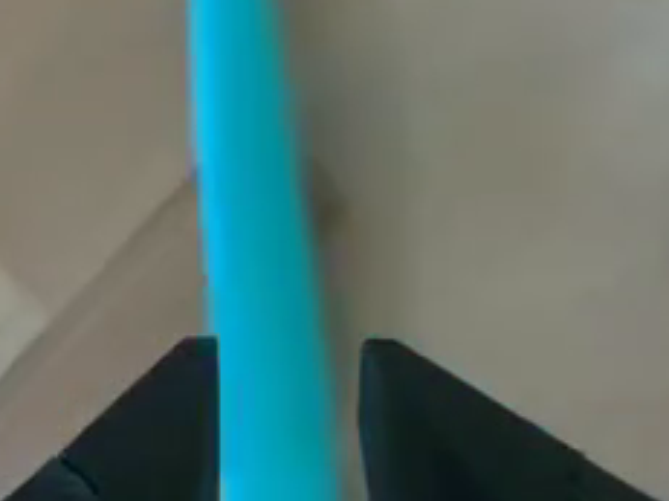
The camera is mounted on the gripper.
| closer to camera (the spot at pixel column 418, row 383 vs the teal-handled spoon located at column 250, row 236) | spot at pixel column 418, row 383 |
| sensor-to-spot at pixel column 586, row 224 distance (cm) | 14.7 |
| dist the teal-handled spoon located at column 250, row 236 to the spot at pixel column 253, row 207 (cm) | 0.4 |
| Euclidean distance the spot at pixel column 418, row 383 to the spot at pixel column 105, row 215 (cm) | 8.0 |
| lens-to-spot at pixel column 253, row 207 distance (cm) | 13.5 |
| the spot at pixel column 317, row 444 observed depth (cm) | 14.1 |
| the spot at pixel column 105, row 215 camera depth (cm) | 15.6 |
